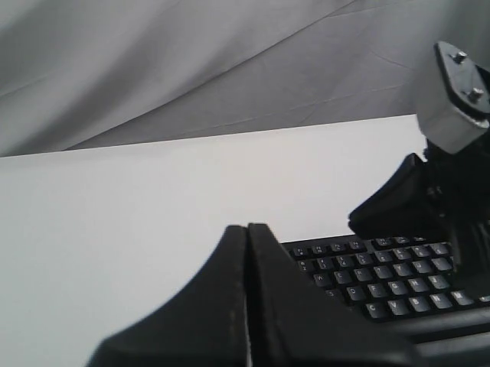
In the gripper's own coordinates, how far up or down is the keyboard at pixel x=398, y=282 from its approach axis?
5.7 in down

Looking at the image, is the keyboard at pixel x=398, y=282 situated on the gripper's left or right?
right

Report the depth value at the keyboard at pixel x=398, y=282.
approximately 13.3 in

